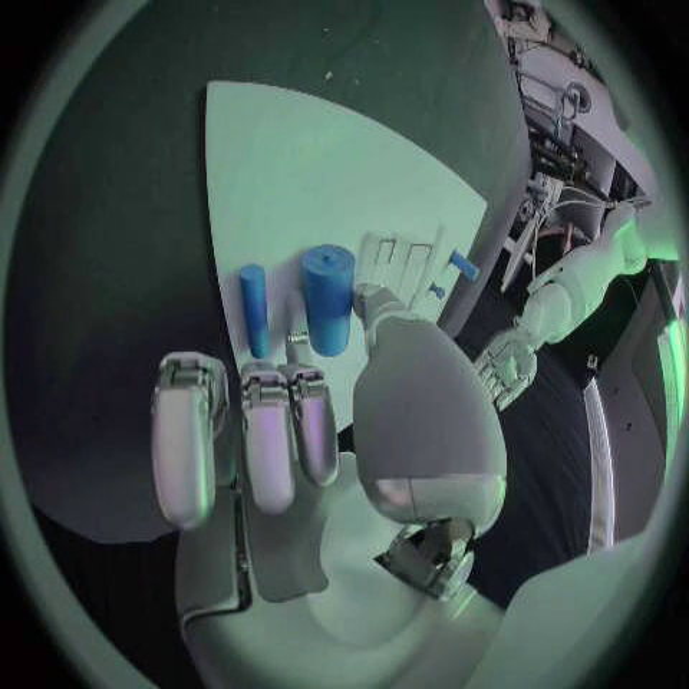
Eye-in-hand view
Judging by eye, the thinner blue peg seen at (253, 307) is 101 millimeters from the camera.
The spot at (218, 170) and the thinner blue peg seen at (253, 307) sit about 60 millimeters from each other.
Looking through the camera, the short blue plastic cylinder seen at (326, 297) is about 118 millimeters away.
